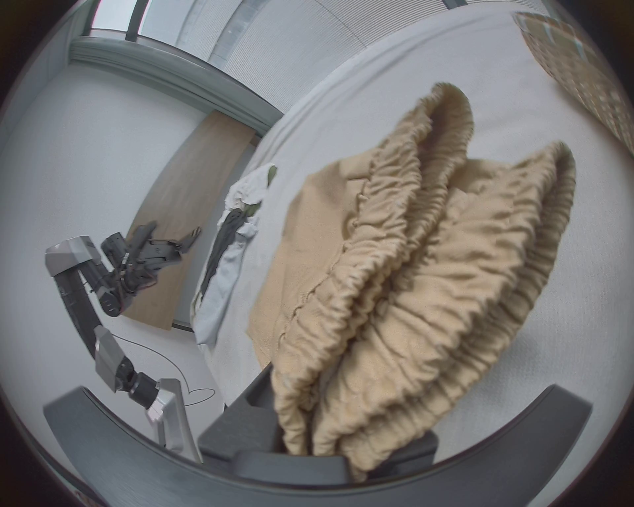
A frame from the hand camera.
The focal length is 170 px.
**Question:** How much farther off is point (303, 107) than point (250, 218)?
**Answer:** Approximately 157 mm.

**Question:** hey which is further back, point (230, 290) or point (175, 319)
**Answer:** Point (175, 319).

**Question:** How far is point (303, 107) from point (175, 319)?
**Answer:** Approximately 1262 mm.

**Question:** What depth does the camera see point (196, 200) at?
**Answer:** Approximately 862 mm.

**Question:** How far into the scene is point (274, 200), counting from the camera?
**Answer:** Approximately 389 mm.

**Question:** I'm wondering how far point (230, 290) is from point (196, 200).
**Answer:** Approximately 797 mm.

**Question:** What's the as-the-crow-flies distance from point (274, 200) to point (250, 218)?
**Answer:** Approximately 126 mm.

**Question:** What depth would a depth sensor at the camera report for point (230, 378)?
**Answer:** Approximately 261 mm.

